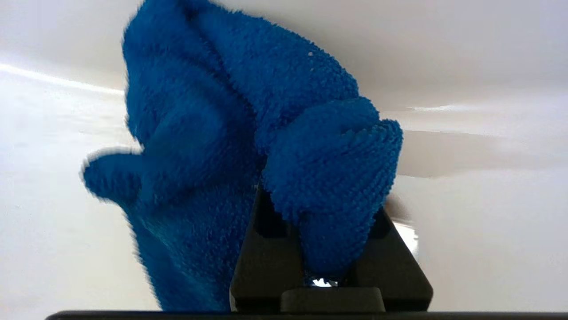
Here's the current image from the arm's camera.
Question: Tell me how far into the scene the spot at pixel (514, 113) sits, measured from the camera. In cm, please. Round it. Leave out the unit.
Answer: 17

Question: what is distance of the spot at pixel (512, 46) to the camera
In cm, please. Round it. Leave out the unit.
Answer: 17

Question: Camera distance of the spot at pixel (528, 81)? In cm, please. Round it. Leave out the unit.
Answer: 17

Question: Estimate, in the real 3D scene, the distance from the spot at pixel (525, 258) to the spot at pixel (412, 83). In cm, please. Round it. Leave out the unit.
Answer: 12

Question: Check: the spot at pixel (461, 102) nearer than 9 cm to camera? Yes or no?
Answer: no

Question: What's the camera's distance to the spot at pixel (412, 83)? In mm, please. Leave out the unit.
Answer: 183

